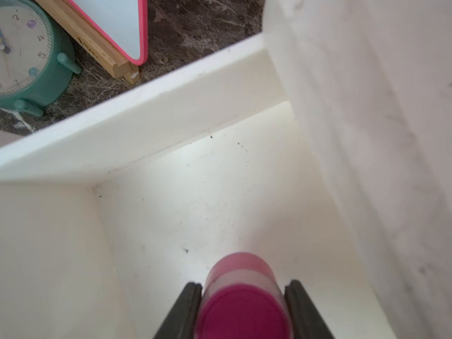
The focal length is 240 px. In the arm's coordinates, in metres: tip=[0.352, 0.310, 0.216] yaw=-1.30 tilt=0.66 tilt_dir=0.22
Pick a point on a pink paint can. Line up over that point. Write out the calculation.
Pink paint can: pixel (244, 326)
Spot straight below the gripper: (240, 296)
Offset right in the picture ≈ 0.000 m
Offset up in the picture ≈ -0.001 m
Picture right, in the arm's axes = (cos(yaw), sin(yaw)) = (cos(-1.30), sin(-1.30)) = (0.267, -0.964)
Picture up, in the arm's axes = (-sin(yaw), cos(yaw)) = (0.964, 0.267)
Move = offset right * picture right + offset up * picture up = 0.000 * (0.267, -0.964) + (-0.001) * (0.964, 0.267) = (-0.001, 0.000) m
Target = tip + move = (0.352, 0.310) + (-0.001, 0.000) = (0.351, 0.310) m
Length of the move = sqrt((-0.001)^2 + 0.000^2) = 0.001 m
Lined up before the move (within 0.02 m)? 0.001 < 0.02, so yes
